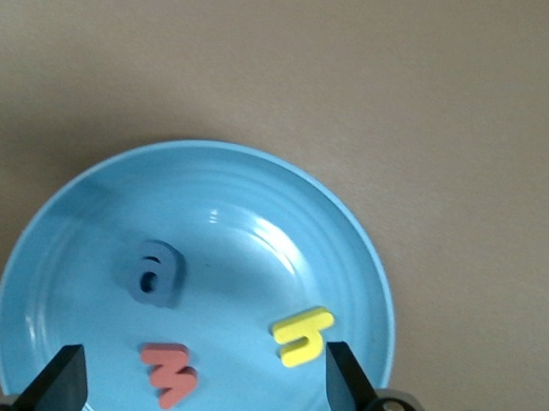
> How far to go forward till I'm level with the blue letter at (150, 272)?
50 mm
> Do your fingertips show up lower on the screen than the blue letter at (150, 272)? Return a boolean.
true
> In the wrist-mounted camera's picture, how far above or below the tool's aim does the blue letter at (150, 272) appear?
up: 17 mm
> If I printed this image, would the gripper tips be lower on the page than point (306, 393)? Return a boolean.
false
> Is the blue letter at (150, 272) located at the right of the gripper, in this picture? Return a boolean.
false
